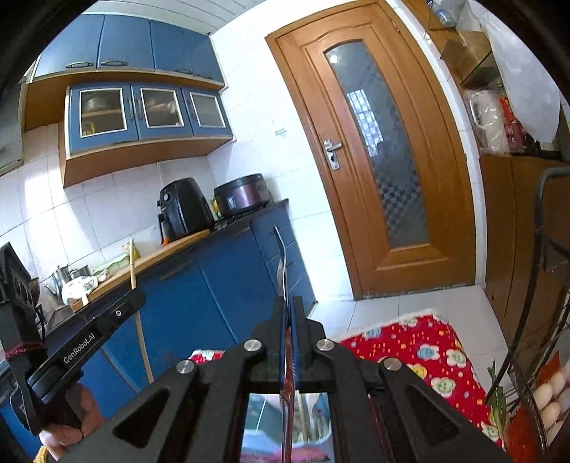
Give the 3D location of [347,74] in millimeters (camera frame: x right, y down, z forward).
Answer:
(351, -986, 920)

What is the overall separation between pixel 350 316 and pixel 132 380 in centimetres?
123.8

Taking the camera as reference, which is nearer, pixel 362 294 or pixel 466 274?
pixel 466 274

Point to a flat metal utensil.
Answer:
(281, 264)

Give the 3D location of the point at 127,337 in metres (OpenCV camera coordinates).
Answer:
(-0.473, 0.269, 0.483)

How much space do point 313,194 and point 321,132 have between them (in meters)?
0.384

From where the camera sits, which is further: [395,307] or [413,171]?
[395,307]

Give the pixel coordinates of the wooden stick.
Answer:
[140,331]

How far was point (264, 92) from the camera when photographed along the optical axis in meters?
1.157

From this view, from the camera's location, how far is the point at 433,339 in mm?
282

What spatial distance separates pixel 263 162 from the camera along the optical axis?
1366mm

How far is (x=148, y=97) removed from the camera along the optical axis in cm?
77.2

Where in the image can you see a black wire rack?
(528,292)

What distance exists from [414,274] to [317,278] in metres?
0.672

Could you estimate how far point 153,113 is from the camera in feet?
2.668

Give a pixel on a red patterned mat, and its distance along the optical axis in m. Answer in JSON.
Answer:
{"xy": [420, 349], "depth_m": 0.279}

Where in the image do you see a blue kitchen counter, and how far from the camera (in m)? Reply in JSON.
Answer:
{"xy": [200, 256], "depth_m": 0.789}

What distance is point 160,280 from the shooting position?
62.9cm

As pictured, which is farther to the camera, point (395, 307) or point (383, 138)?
point (395, 307)

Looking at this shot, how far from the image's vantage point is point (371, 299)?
54.38 inches

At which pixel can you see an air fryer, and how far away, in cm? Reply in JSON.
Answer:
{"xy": [183, 210], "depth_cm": 93.0}

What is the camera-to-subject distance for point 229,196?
1180mm

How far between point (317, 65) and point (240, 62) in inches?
22.74
